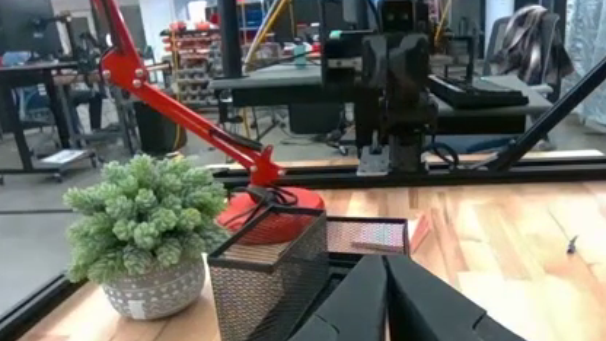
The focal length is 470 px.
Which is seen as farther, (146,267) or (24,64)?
(24,64)

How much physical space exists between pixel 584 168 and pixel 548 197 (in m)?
0.109

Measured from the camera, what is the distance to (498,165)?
0.695m

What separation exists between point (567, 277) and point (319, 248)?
0.250m

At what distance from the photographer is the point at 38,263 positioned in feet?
7.945

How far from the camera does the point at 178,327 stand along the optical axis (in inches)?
16.83

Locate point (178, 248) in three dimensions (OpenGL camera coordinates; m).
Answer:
(-0.106, -0.067, -0.412)

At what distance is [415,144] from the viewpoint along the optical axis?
713mm

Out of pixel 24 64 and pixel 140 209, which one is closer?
pixel 140 209

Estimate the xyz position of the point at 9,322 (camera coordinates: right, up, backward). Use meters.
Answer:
(-0.260, -0.136, -0.434)

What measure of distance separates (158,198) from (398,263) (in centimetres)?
35.5

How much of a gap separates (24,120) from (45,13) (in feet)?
2.937

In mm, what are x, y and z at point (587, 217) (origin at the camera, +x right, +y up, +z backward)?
(354, -58, -555)

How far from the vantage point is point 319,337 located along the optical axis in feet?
0.216

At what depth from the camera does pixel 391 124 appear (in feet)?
2.295

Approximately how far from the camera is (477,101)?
865 millimetres

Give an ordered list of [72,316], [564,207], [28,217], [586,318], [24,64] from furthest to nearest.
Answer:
[24,64], [28,217], [564,207], [72,316], [586,318]

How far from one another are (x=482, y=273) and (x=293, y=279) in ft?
0.715

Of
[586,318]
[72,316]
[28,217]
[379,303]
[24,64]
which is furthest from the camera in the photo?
[24,64]

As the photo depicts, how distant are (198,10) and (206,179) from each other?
410.1 cm

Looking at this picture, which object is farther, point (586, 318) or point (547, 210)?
point (547, 210)

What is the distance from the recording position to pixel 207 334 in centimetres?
41.3

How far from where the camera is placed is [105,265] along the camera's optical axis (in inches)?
15.68
